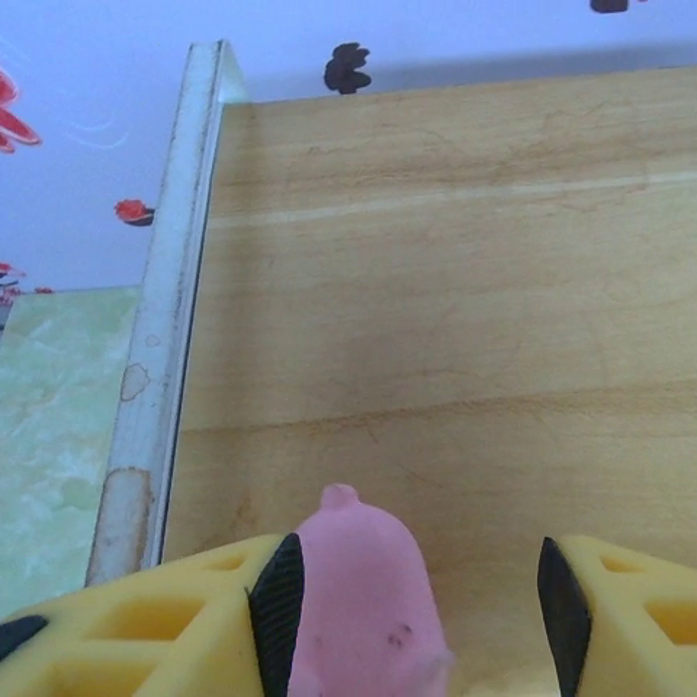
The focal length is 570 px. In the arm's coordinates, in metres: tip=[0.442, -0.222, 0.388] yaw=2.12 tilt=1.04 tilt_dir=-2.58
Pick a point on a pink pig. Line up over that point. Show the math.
Pink pig: at (372, 635)
Going straight down, the gripper lands at: (424, 559)
Offset right in the image ≈ -0.010 m
Offset up in the image ≈ -0.015 m
Image right, in the arm's axes = (cos(yaw), sin(yaw)) = (cos(2.12), sin(2.12)) = (-0.522, 0.853)
Image up, in the arm's axes = (-sin(yaw), cos(yaw)) = (-0.853, -0.522)
Move = offset right × image right + offset up × image up = -0.010 × (-0.522, 0.853) + (-0.015) × (-0.853, -0.522) = (0.018, -0.001) m
Target = tip + move = (0.442, -0.222) + (0.018, -0.001) = (0.460, -0.223) m
Distance to move = √(0.018² + (-0.001)²) = 0.018 m
Lined up already (within 0.02 m)? 0.018 < 0.02, so yes
